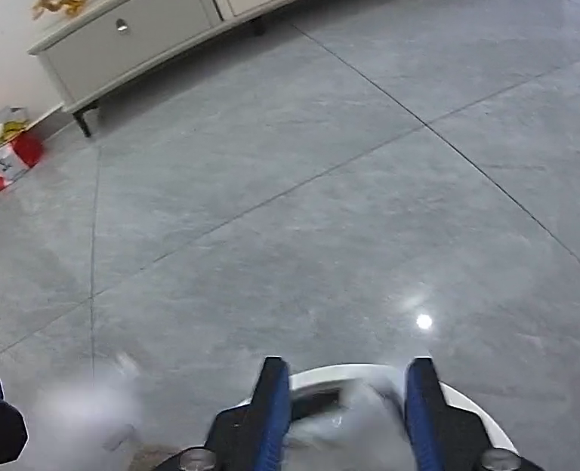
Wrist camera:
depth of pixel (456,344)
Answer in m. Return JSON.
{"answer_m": 0.576}
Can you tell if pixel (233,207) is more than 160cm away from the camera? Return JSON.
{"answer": false}
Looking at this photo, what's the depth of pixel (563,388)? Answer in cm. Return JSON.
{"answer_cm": 47.5}
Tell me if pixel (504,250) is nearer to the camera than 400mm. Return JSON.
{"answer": false}
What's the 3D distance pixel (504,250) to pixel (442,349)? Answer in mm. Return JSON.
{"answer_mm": 192}
